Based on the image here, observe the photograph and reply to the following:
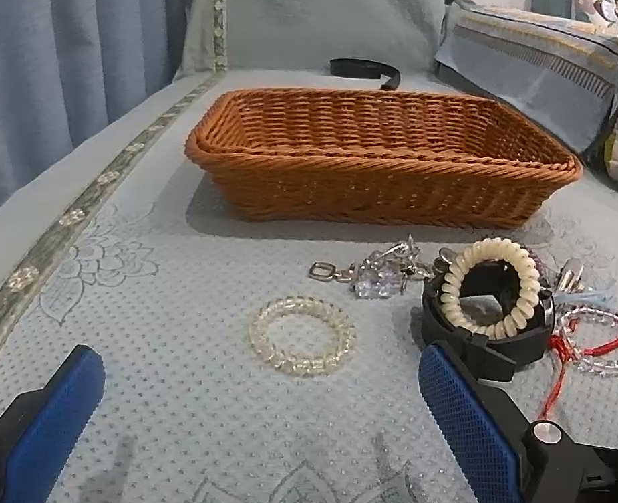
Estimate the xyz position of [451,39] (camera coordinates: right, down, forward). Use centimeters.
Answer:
(42.0, -58.6, 100.5)

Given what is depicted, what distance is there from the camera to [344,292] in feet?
0.766

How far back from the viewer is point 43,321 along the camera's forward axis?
20.0 cm

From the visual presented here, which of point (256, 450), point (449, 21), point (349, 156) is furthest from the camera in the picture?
point (449, 21)

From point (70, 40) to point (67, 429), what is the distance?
2.461 feet

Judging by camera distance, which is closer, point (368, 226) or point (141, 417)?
point (141, 417)

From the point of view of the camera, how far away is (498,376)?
0.169 meters

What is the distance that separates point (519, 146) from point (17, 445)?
392 mm

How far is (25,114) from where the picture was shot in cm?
50.1

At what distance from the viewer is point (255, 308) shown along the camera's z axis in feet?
0.721

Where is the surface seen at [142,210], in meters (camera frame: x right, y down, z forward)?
(-0.134, -0.033, 0.313)

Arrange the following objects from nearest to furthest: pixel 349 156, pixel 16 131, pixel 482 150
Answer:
pixel 349 156
pixel 482 150
pixel 16 131

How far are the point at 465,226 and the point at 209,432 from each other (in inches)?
9.16

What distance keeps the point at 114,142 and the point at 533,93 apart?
2.302ft

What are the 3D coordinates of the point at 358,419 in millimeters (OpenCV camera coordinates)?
(22, 71, 164)

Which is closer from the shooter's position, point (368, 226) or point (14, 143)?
point (368, 226)

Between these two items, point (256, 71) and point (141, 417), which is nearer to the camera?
point (141, 417)

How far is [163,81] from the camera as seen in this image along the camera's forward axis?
1.050 m

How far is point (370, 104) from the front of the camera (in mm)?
394

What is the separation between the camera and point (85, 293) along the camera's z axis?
0.224 m

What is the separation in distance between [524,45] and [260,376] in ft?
2.692

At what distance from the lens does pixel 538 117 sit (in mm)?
600

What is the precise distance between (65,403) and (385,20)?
122.4 cm
